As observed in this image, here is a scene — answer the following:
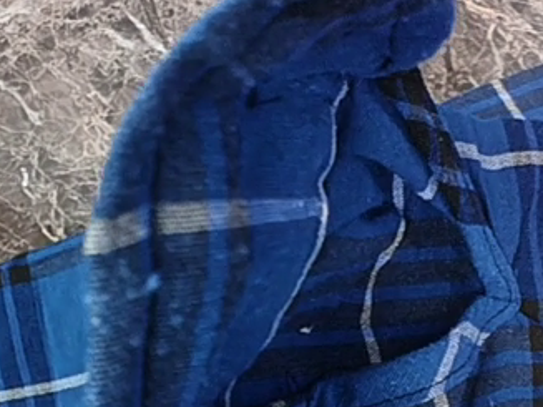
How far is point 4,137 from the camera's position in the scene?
0.687 feet

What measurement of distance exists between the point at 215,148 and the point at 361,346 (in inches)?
3.38

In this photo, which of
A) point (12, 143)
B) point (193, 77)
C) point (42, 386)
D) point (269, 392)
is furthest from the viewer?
point (12, 143)

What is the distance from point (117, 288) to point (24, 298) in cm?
12.3

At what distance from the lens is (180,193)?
0.073m

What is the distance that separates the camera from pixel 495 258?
0.145 meters

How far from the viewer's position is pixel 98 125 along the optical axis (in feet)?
0.667

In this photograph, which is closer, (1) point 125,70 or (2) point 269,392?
(2) point 269,392

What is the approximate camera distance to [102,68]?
0.694 ft

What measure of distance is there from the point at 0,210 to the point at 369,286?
141 millimetres

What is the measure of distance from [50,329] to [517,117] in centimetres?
16.3

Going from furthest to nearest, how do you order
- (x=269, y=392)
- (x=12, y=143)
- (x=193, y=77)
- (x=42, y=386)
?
(x=12, y=143) > (x=42, y=386) > (x=269, y=392) > (x=193, y=77)

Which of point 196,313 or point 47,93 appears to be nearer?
point 196,313

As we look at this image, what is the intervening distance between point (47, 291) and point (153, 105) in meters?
0.125

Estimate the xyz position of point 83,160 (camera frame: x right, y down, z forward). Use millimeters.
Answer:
(-68, -17, 200)

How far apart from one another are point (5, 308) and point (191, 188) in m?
0.129

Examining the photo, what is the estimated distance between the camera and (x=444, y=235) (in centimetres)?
14.7

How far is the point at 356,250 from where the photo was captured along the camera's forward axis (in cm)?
14.4

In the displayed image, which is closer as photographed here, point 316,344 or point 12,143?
point 316,344

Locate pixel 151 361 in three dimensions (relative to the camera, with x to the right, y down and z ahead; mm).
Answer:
(-15, 21, 71)

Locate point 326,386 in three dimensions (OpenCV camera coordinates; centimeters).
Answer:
(1.5, 4.6, 14.0)

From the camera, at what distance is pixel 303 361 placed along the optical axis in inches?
5.53

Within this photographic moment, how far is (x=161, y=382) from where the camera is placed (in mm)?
72
